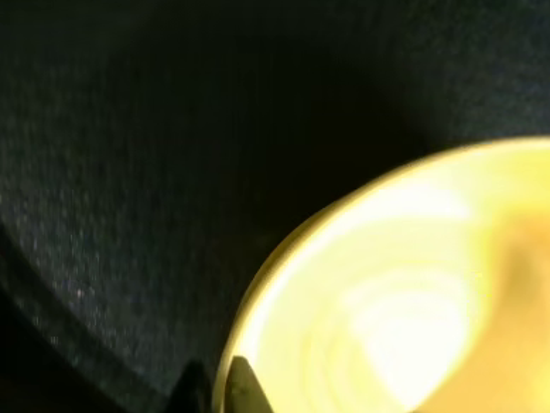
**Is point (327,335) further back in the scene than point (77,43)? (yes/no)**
yes

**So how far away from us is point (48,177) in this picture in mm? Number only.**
107

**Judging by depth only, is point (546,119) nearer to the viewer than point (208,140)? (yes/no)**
no

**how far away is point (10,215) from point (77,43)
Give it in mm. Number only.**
45

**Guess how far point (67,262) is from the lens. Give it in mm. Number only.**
111

